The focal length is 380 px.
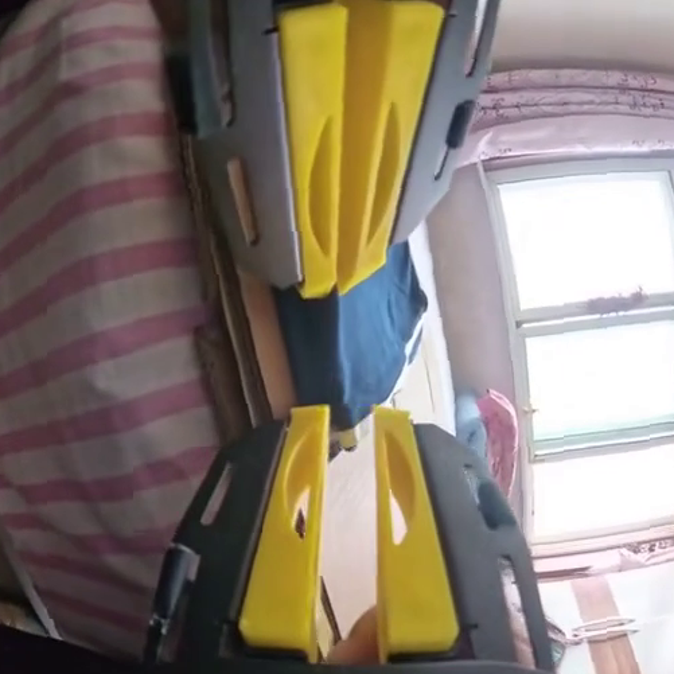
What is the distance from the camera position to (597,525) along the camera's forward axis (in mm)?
2459

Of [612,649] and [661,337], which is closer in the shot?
[612,649]

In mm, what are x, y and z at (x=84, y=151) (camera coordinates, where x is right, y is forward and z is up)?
(-126, 159, 100)

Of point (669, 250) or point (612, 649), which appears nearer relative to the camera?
point (612, 649)

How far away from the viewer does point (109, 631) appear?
8.06 inches

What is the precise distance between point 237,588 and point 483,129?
8.242 ft

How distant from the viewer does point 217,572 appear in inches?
2.40

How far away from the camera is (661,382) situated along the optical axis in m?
2.222

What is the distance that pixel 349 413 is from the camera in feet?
0.691

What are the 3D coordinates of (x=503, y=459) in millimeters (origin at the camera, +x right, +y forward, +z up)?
(954, 1930, -665)

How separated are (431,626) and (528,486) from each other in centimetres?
294.6

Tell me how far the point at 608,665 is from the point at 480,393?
1945 mm

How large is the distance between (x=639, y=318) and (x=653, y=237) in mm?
590

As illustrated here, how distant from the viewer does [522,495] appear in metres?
2.431

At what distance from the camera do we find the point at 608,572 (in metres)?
2.120

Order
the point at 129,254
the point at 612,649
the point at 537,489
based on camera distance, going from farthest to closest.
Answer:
the point at 537,489 > the point at 612,649 > the point at 129,254

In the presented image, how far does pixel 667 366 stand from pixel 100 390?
3.289m

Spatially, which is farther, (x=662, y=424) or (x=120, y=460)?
(x=662, y=424)

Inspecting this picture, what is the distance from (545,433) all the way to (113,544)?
2.985m

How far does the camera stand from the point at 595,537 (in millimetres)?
2449

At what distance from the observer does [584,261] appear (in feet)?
7.490

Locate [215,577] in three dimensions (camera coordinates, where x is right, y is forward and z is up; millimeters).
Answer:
(-24, 60, -45)

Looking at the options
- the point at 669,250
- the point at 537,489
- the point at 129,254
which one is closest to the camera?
the point at 129,254
